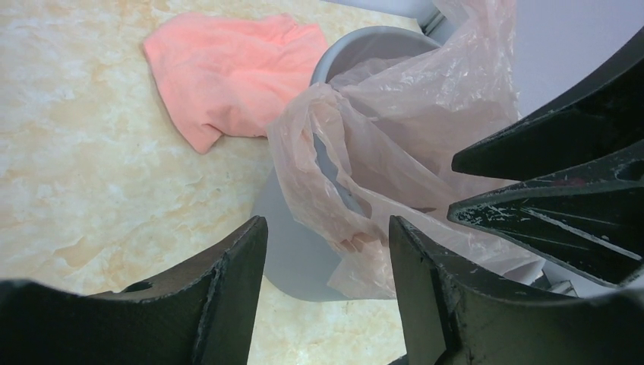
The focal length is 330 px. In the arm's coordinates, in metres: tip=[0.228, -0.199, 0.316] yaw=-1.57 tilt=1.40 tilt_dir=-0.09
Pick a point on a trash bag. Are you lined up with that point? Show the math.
Trash bag: at (403, 110)
Spot straight below the gripper: (211, 311)
Offset right in the picture ≈ 0.049 m
Offset up in the picture ≈ 0.083 m
Picture right, in the arm's axes = (cos(yaw), sin(yaw)) = (cos(-1.57), sin(-1.57)) = (0.001, -1.000)
Picture up, in the arm's axes = (-sin(yaw), cos(yaw)) = (1.000, 0.001)
Move = offset right * picture right + offset up * picture up = 0.049 * (0.001, -1.000) + 0.083 * (1.000, 0.001) = (0.083, -0.049) m
New position = tip + move = (0.228, -0.199) + (0.083, -0.049) = (0.311, -0.248) m
Distance to move = sqrt(0.083^2 + (-0.049)^2) = 0.096 m
Lined up (within 0.02 m)? 0.096 >= 0.02, so no
